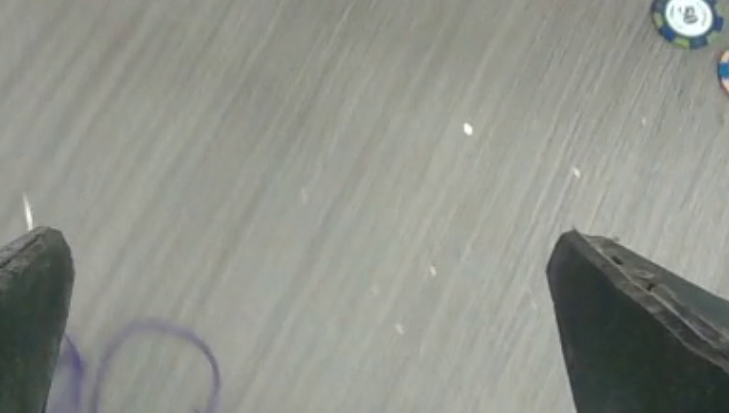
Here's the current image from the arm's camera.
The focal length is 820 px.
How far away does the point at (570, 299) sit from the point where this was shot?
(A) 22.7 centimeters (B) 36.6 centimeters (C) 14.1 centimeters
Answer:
C
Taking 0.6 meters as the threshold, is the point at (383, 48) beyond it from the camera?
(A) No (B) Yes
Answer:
A
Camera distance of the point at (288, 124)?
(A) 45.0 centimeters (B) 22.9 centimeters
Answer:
A
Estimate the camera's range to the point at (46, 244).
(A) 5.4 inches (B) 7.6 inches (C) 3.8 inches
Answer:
A
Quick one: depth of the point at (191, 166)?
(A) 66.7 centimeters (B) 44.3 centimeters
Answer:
B
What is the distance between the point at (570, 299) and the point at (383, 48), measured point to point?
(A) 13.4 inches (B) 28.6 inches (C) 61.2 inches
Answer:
A
